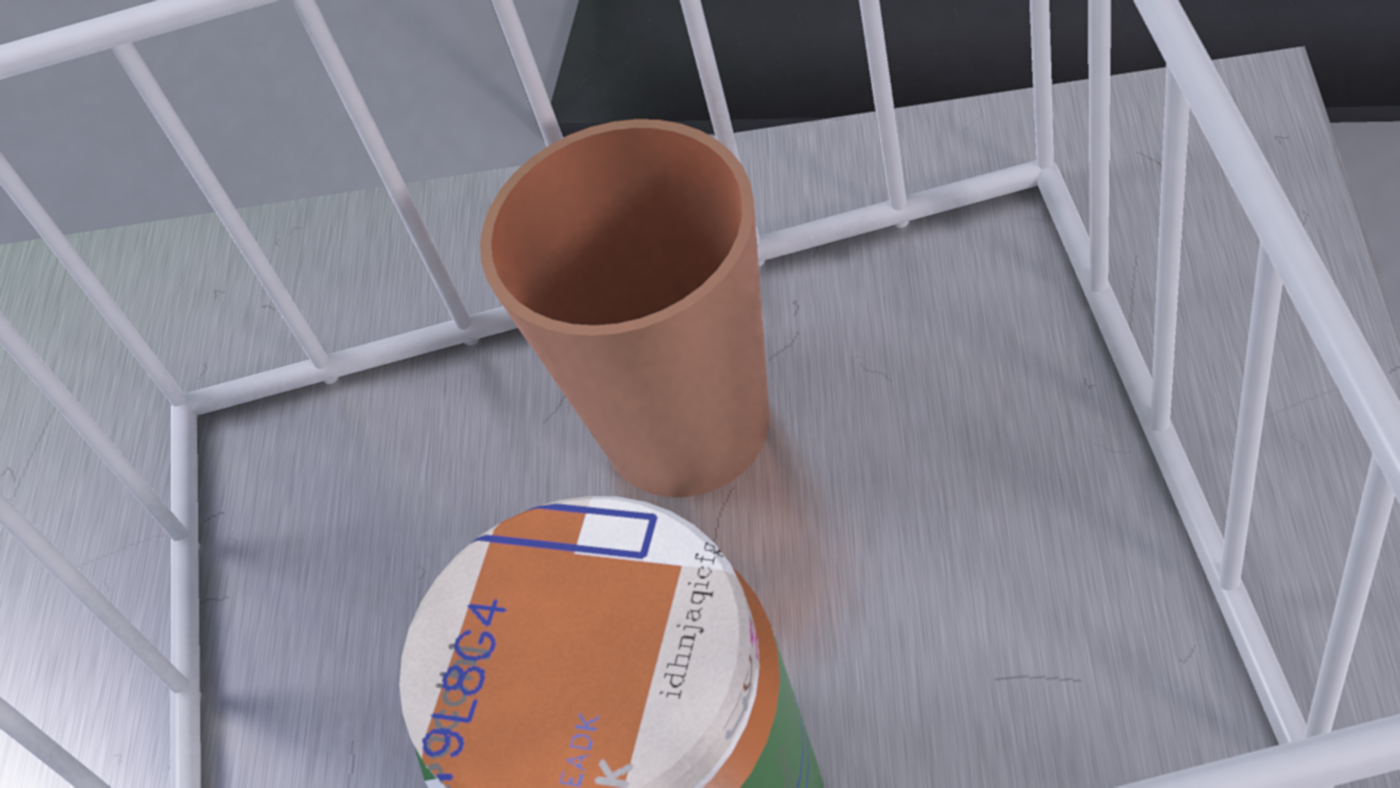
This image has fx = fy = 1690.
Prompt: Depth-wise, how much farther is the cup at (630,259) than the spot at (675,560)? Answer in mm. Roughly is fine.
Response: 124 mm

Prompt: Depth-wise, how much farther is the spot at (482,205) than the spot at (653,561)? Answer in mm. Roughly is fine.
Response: 213 mm

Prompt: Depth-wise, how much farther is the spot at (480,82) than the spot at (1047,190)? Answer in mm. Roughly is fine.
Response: 1038 mm

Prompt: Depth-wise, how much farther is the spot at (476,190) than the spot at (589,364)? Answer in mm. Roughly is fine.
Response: 153 mm

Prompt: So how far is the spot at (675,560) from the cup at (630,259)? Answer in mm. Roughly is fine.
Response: 145 mm

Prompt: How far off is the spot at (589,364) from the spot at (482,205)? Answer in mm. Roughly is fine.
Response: 166 mm

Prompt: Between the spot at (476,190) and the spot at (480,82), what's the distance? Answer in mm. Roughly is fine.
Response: 1012 mm

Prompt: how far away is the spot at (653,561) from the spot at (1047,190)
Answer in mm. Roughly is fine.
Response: 221 mm

